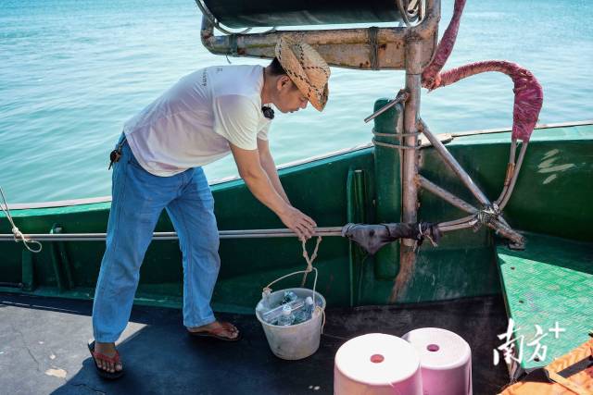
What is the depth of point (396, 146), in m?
2.791
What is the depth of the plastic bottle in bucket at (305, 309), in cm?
283.4
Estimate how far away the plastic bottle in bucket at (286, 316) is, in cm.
281.1
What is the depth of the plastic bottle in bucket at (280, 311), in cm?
286.3
